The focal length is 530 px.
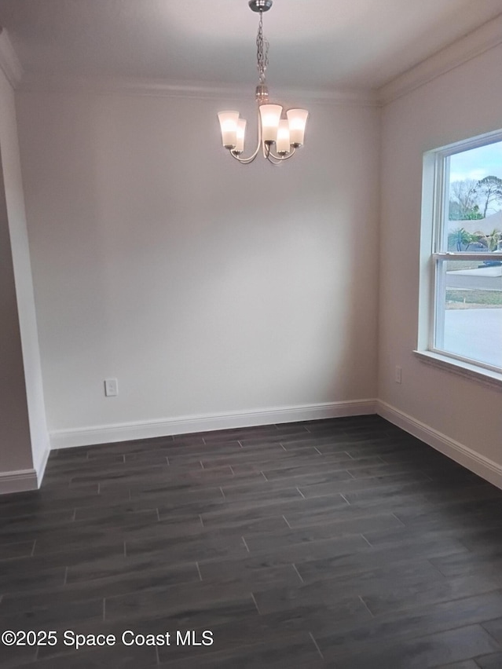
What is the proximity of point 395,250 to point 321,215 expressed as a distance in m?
0.61

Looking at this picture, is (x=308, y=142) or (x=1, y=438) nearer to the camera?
(x=1, y=438)

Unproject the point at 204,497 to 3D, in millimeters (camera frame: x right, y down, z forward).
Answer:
(-259, 911, 2948)

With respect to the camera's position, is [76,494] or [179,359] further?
[179,359]

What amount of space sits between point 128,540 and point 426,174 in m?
2.86

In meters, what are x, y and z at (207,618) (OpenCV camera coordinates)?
(-0.16, 1.08, 2.00)

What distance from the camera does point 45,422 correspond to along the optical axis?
3623 millimetres

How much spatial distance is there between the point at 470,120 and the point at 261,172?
143 cm

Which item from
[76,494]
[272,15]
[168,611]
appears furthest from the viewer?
[76,494]

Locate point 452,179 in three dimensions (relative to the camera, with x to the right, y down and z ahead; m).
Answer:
(1.29, -0.99, 3.37)

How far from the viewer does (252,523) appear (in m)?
2.67

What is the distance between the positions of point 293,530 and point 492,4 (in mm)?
2708

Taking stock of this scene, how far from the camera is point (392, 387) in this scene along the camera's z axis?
4074mm

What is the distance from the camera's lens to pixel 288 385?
411 cm

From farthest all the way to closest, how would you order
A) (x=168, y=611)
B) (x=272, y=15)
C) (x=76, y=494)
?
(x=76, y=494)
(x=272, y=15)
(x=168, y=611)

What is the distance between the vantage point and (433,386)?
3.53 metres

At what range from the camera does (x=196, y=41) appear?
9.37 ft

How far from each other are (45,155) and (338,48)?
193cm

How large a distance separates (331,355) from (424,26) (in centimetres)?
228

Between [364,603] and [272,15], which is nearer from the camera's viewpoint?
[364,603]

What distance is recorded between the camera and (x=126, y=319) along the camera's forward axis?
3.71 meters

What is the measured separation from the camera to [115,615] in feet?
6.66

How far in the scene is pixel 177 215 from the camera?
12.1 feet
